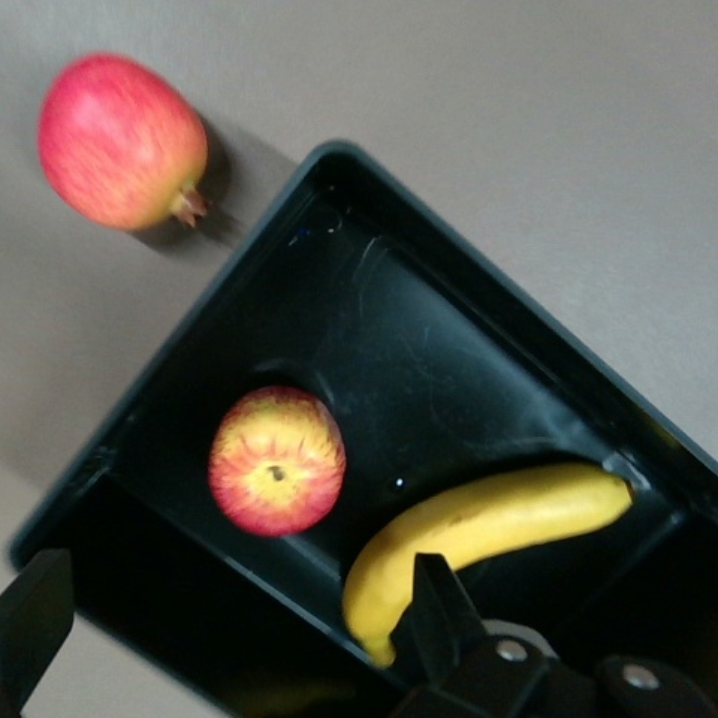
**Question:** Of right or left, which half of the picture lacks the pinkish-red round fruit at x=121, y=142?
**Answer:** Right

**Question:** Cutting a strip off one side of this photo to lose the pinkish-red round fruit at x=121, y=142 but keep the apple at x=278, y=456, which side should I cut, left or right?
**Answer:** Left

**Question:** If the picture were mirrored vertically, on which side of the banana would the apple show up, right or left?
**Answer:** Left

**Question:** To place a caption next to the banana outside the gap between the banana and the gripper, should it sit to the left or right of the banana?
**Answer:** Right

